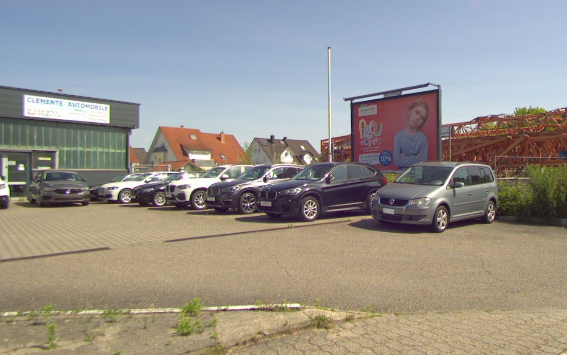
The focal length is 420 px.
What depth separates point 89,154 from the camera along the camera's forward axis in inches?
948

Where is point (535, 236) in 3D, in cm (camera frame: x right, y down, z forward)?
(556, 125, 887)

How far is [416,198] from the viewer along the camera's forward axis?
376 inches

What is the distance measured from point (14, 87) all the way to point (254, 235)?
18.6 meters

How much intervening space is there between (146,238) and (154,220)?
10.7 feet

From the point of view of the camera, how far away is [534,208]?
11.7 m

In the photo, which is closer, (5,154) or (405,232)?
(405,232)

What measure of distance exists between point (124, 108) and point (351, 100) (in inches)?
583

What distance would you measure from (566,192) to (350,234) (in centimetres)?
660

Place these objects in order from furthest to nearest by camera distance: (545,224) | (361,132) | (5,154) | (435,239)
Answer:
(5,154)
(361,132)
(545,224)
(435,239)

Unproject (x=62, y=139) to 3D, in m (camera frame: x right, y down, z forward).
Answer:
(-11.51, -1.93, 23.14)

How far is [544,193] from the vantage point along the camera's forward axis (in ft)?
36.7

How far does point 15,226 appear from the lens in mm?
10993

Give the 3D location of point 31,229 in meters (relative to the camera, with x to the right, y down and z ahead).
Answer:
(-5.80, 1.15, 10.35)

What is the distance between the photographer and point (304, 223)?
1036 cm

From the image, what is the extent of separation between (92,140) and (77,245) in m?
17.9

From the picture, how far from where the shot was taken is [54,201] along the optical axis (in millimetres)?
17588

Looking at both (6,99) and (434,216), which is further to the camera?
(6,99)

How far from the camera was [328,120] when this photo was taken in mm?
16598

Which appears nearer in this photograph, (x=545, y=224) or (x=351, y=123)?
(x=545, y=224)

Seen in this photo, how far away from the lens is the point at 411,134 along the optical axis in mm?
14417

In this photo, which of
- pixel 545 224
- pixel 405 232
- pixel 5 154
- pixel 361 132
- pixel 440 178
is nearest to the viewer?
pixel 405 232

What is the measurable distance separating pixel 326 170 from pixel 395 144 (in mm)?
4125
